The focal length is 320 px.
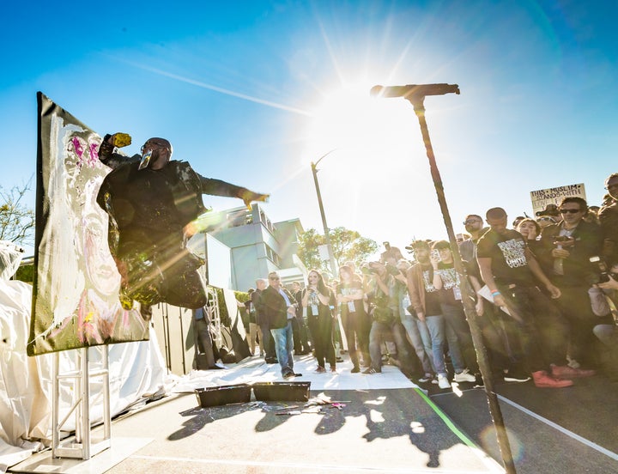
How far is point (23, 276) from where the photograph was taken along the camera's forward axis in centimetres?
577

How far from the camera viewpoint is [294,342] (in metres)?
10.7

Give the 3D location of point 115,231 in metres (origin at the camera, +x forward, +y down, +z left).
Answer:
(2.59, -0.05, 1.59)

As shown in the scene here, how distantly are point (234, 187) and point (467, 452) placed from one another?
117 inches

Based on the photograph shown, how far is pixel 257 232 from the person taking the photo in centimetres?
2942

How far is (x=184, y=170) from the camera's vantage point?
8.05 feet

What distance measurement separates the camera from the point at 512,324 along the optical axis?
15.1 ft

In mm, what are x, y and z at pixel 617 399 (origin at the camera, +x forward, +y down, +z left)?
(3359, 1730, -3282)

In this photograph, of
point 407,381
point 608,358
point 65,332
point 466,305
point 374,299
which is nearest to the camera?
point 466,305

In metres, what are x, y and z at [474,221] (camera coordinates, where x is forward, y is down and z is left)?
(5.64, -0.27, -2.95)

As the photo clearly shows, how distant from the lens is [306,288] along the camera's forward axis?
7676 millimetres

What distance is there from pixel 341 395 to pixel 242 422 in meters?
1.63

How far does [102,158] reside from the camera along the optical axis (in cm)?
283

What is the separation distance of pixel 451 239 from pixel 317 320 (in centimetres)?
545

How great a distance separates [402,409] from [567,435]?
5.47ft

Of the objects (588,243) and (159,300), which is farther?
(588,243)

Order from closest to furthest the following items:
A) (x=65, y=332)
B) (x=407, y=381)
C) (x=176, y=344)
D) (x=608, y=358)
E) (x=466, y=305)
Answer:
(x=466, y=305), (x=65, y=332), (x=608, y=358), (x=407, y=381), (x=176, y=344)

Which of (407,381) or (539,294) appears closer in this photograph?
(539,294)

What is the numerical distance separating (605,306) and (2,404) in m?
7.62

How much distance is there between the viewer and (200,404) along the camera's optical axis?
4.86 metres

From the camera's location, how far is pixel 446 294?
16.7 ft

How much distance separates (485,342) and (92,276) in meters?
5.31

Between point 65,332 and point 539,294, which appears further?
point 539,294
